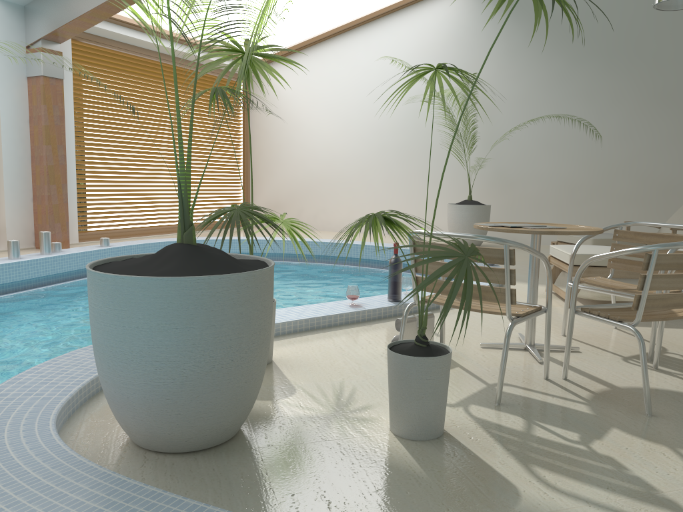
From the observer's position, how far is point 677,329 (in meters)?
4.02

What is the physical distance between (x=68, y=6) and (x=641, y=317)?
7.15 metres

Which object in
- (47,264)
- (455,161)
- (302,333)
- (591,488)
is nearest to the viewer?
(591,488)

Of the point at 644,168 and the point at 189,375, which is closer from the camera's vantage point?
the point at 189,375

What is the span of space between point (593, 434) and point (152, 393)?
1646 millimetres

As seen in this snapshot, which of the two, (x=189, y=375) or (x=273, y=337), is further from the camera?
(x=273, y=337)

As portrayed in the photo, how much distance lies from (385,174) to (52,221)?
5570 mm

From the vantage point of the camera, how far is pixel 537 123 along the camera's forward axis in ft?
30.8

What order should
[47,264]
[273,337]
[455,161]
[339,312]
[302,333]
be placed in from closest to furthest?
[273,337] < [302,333] < [339,312] < [47,264] < [455,161]

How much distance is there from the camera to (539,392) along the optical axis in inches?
108

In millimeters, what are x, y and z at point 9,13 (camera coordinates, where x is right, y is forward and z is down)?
(-4067, 7250, -2972)

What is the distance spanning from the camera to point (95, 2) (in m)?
6.82

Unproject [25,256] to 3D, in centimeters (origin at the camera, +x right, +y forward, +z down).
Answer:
(-344, 644, 0)

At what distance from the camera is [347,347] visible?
342cm

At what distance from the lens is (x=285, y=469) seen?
77.3 inches

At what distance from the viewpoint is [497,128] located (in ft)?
31.8

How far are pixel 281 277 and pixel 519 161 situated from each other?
4.60m

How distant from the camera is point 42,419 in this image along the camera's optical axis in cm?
213

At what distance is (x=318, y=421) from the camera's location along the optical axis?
236 centimetres

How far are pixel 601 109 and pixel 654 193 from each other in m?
1.49

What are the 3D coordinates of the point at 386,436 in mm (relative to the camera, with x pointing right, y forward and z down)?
(170, 2232, 681)

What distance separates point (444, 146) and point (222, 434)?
28.6 feet

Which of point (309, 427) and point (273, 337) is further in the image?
point (273, 337)
